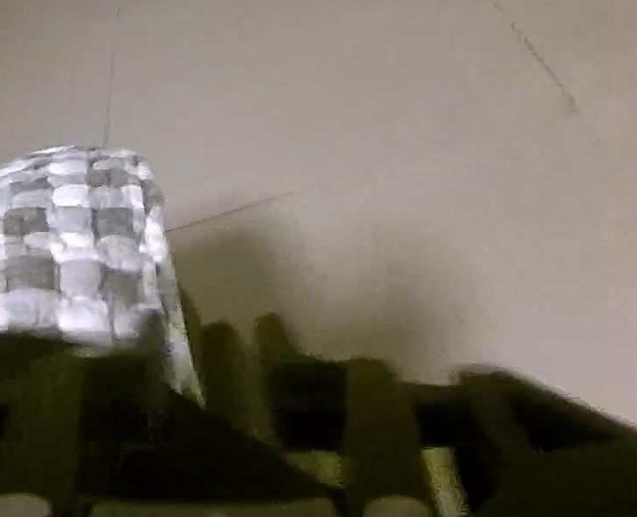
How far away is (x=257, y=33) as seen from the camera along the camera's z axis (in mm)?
943

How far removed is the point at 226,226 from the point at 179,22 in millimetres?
488

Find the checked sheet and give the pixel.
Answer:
(28, 261)

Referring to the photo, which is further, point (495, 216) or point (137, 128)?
point (137, 128)

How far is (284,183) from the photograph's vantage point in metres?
0.745

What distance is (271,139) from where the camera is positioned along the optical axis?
79.3cm

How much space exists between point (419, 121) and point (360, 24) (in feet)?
0.755

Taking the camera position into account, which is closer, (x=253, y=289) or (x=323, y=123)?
(x=253, y=289)

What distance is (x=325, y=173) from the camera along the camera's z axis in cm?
73.6

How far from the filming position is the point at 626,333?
0.535m

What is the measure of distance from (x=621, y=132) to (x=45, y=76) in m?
0.926

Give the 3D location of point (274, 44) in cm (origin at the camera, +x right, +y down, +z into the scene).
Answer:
(-6.0, -31.3, 91.5)

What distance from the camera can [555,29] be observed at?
30.88 inches

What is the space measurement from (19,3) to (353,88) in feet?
3.031

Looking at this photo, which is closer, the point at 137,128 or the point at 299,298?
the point at 299,298

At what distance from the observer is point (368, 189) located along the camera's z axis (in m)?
0.709

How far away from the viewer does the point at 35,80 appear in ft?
3.418

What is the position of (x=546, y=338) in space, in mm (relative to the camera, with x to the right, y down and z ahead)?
(205, 75, 556)
